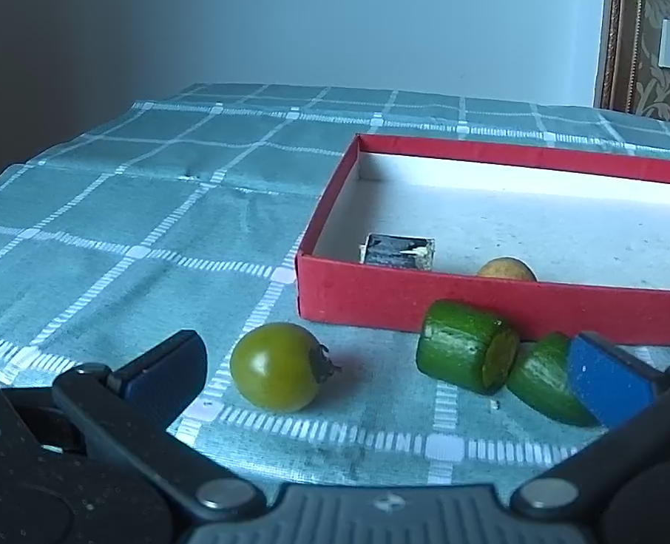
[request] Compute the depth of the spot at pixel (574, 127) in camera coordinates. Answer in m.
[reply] About 0.57m
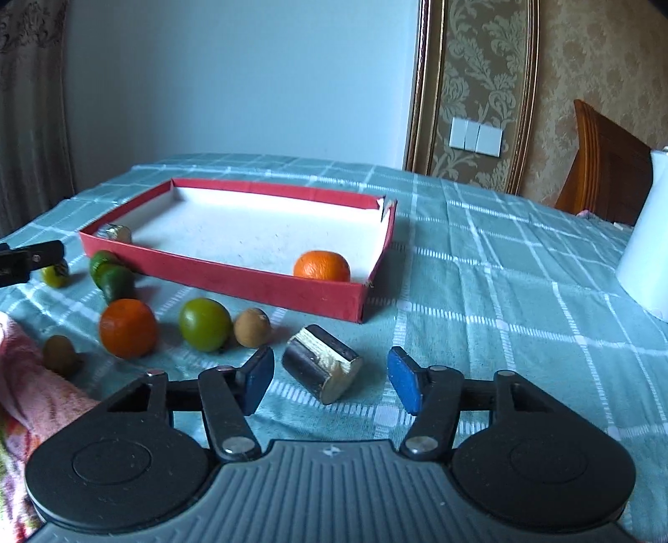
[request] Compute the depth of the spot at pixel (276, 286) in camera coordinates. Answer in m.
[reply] About 0.22m
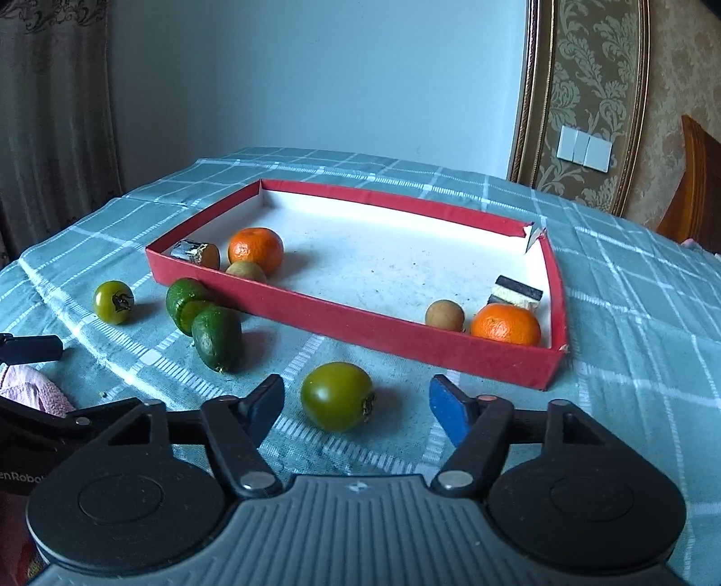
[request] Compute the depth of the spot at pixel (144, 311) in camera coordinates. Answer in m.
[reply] About 0.23m
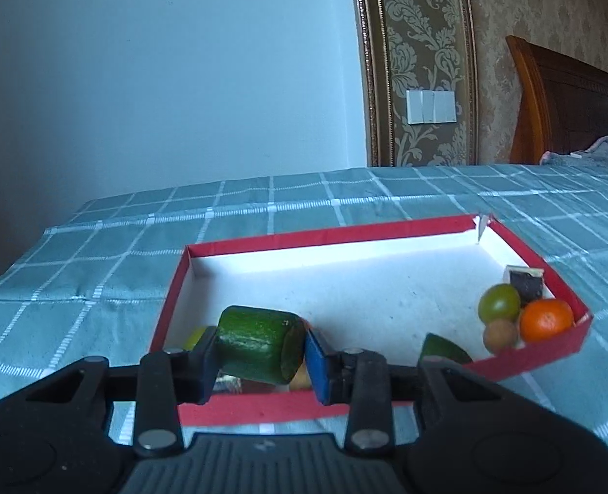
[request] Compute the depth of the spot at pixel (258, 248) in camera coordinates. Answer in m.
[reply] About 0.35m
